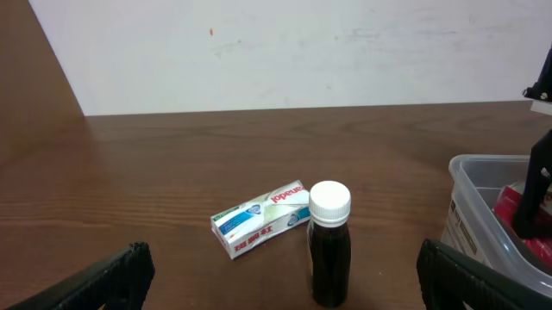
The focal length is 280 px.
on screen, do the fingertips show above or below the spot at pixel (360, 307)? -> above
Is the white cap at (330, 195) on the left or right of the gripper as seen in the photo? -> right
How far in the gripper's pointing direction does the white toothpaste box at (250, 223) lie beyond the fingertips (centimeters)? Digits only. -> 15.7
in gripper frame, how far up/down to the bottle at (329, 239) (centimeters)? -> down 7.0
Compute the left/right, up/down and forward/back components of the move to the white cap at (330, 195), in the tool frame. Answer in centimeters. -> right 3.7, down 3.9, forward 9.4
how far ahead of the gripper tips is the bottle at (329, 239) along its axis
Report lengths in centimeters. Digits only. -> 8.2
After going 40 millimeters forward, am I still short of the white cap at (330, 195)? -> yes
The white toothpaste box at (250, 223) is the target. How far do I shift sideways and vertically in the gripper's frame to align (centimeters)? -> left 2.8, down 11.7
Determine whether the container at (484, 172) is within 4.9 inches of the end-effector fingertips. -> no
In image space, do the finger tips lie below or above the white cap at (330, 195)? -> below
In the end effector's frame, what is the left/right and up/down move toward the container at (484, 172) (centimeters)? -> right 18.3, down 5.0
